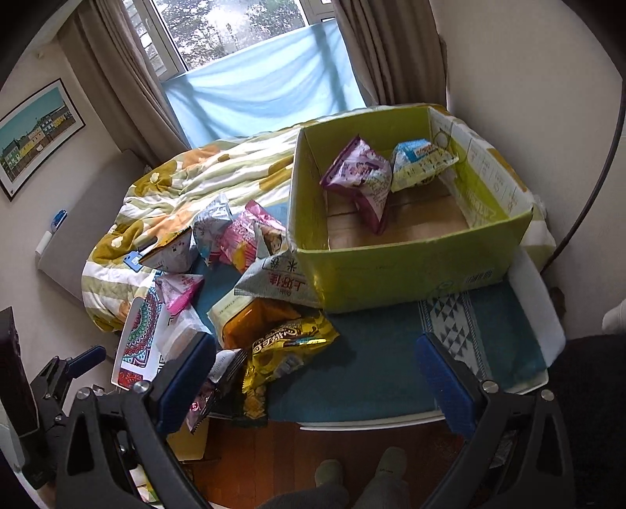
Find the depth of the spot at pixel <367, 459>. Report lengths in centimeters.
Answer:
roughly 64.0 cm
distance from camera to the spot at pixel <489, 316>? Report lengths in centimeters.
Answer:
roughly 21.4 cm
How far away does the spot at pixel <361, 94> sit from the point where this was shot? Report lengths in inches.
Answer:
roughly 44.9 in
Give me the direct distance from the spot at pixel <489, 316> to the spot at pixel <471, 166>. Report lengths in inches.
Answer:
roughly 7.6 in
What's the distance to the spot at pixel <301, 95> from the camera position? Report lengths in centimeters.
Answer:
roughly 120.5 cm
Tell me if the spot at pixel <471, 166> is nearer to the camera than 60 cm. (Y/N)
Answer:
Y
